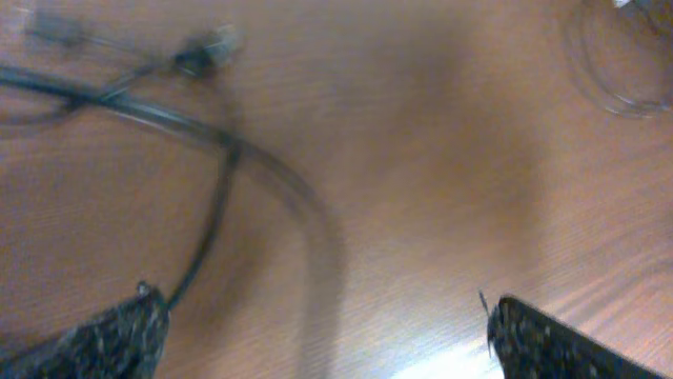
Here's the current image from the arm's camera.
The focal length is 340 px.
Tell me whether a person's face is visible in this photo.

No, there isn't one.

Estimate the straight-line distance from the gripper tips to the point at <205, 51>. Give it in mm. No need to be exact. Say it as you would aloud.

one hundred fifty-eight millimetres

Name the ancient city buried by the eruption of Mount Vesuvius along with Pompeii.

Herculaneum

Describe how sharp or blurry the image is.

Quite blurry overall

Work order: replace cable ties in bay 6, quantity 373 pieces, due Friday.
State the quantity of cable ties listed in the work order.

The work order lists 373 pieces.

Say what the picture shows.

A blurry close view of dark cables lying on a brown, wood-like surface, with dark bristly gripper tips at the bottom edge.

